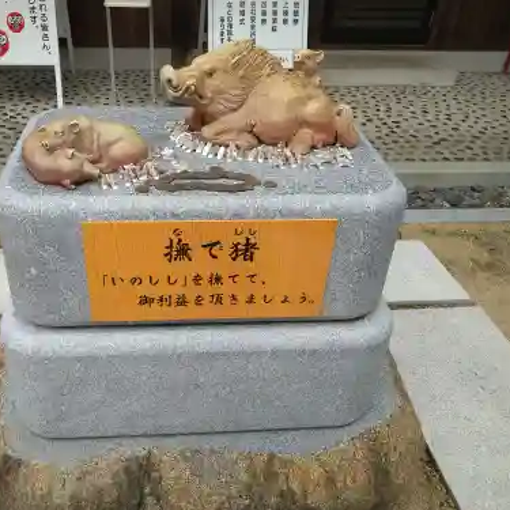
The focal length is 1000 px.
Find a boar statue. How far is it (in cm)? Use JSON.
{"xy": [257, 101], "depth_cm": 189.8}
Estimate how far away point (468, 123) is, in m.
3.880
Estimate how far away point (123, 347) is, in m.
1.843
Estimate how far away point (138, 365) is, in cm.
186.2
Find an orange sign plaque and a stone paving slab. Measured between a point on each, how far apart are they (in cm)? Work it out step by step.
Orange sign plaque: at (207, 268), depth ≈ 178.4 cm
Stone paving slab: at (420, 279), depth ≈ 287.8 cm
Offset in the image plane ≈ 61.9 cm
Depth offset = 287.8 - 178.4 = 109.4 cm
Distance = √(offset in the image plane² + depth offset²) = √(61.9² + 109.4²) = 125.7 cm
